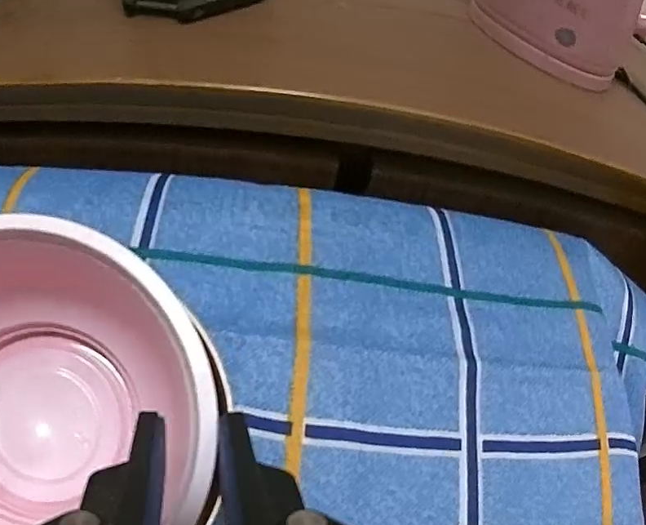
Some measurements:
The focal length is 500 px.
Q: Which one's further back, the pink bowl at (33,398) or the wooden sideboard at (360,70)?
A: the wooden sideboard
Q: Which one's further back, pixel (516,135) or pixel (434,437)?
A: pixel (516,135)
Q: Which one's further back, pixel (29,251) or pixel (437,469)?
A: pixel (437,469)
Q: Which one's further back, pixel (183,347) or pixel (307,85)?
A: pixel (307,85)
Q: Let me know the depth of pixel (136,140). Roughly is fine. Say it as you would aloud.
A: two hundred seventy-four millimetres
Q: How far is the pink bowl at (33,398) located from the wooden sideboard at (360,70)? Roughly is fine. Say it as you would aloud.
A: two hundred forty-seven millimetres
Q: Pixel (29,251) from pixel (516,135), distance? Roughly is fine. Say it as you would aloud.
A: two hundred sixty-three millimetres
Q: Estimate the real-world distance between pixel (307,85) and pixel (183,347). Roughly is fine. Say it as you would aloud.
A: one hundred eighty-seven millimetres
